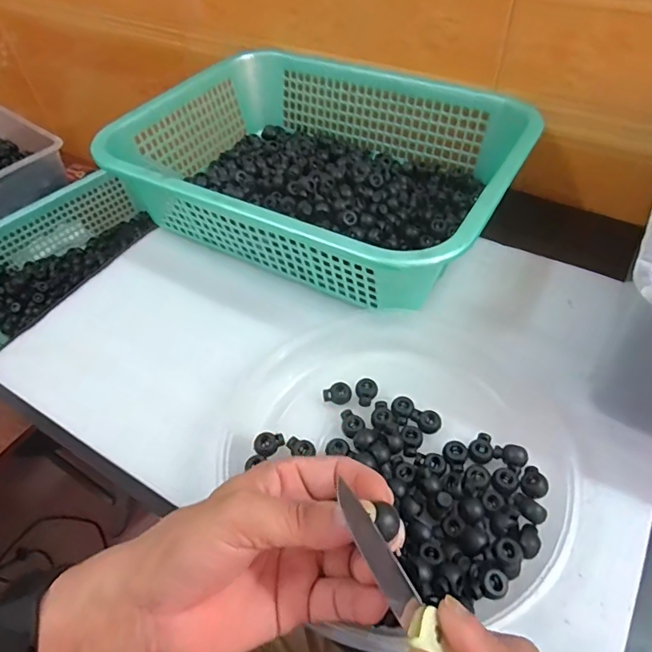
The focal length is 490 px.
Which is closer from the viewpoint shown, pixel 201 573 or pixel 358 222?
pixel 201 573

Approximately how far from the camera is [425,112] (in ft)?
1.84

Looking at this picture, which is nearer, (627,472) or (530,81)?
(627,472)

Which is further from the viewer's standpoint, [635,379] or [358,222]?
[358,222]

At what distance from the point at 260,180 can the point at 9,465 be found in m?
1.05

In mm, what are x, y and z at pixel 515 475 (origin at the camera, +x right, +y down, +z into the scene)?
(131, 103, 341)

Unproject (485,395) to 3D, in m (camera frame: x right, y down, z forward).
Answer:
(0.133, 0.058, 0.412)

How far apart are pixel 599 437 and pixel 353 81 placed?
46.2cm

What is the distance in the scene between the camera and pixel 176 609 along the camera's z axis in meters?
0.23

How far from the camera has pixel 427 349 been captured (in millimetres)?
440

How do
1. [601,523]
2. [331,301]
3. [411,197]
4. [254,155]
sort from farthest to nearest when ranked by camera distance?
1. [254,155]
2. [411,197]
3. [331,301]
4. [601,523]

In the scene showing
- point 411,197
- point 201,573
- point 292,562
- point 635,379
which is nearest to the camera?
point 201,573

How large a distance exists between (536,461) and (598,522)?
5.4cm

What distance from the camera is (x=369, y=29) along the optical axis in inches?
23.46

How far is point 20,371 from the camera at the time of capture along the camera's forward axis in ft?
1.44

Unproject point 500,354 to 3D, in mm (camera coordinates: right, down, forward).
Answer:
(154, 25, 434)

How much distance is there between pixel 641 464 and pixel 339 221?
320 mm

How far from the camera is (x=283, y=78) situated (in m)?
0.63

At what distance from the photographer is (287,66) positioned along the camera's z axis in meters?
0.61

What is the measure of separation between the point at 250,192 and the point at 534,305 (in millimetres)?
315

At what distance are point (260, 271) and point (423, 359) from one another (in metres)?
0.18

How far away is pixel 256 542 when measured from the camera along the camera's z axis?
22.1 centimetres

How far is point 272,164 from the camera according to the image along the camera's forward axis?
1.858 ft
